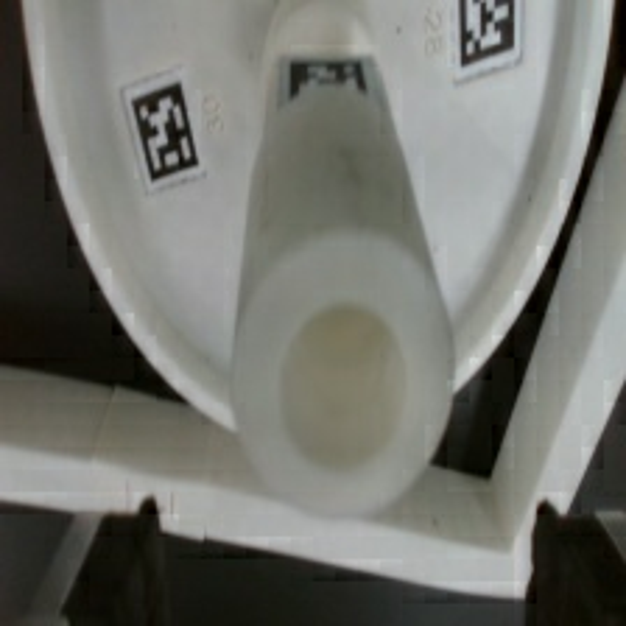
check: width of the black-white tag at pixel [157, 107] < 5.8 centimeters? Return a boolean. True
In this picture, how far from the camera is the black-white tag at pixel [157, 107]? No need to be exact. ~17 centimeters.
